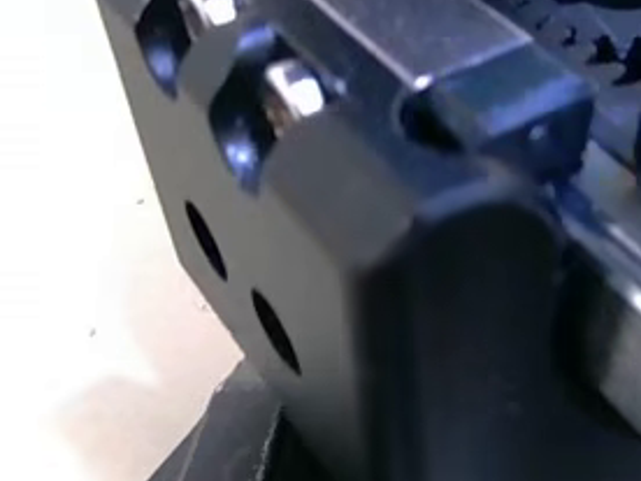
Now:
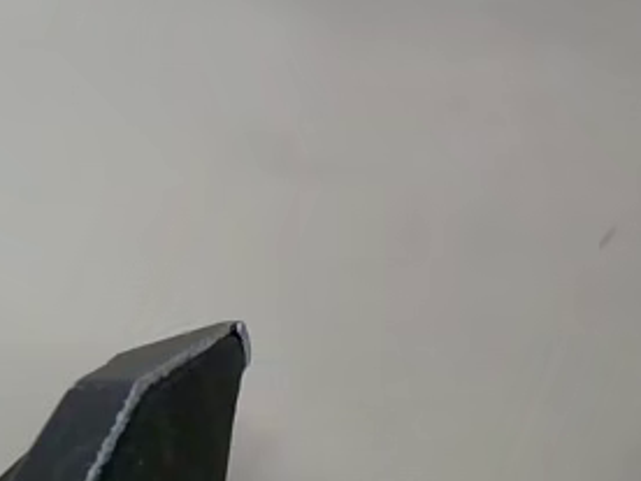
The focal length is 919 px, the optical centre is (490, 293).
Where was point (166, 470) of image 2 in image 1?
on the gripper
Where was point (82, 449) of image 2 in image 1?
on the gripper
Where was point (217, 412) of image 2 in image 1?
on the gripper
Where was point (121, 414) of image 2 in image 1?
on the gripper
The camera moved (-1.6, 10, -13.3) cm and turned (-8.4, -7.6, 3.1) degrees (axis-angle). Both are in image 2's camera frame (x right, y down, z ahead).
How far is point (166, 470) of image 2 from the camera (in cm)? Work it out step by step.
In image 1: it moves with the camera, so can't triangulate
Depth: about 7.7 cm
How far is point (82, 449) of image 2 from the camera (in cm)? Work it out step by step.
In image 1: it moves with the camera, so can't triangulate
Depth: about 6.7 cm
